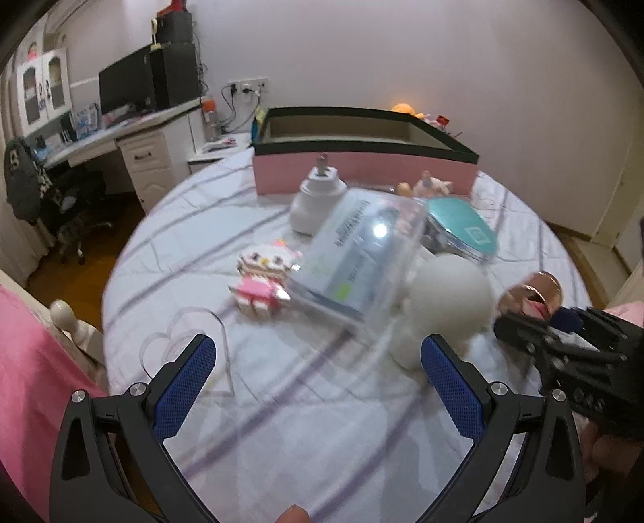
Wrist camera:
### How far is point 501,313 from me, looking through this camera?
13.0 cm

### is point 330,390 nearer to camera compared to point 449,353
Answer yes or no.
No

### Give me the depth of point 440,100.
107.0 cm

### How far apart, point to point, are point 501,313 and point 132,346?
25.0 cm

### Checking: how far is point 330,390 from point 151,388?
8.9 cm

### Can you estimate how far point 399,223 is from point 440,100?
147.2 cm

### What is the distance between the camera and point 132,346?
12.7 cm

